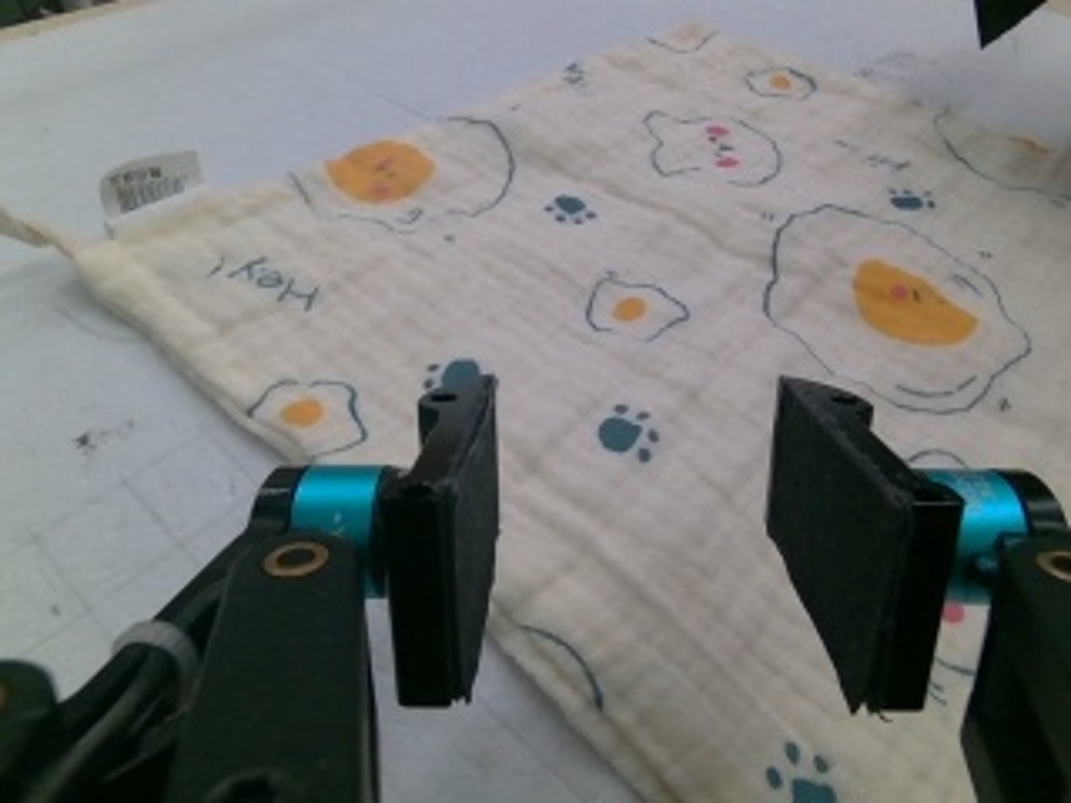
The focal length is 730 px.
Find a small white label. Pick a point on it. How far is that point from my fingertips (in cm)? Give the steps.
Where the fingertips would meet: at (632, 441), depth ≈ 11.2 cm
Small white label: at (155, 179), depth ≈ 24.1 cm
Ahead = object depth - fingertip depth = 24.1 - 11.2 = 12.9 cm
Right of the fingertips ≈ -14.7 cm
Down from the fingertips ≈ -8.0 cm
Straight-line distance = √(ahead² + right² + down²) = √(12.9² + (-14.7)² + (-8.0)²) = 21.1 cm
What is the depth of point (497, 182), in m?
0.252
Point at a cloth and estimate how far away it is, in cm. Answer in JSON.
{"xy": [701, 222], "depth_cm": 24.3}
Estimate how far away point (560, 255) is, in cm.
22.4
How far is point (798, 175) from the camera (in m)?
0.272
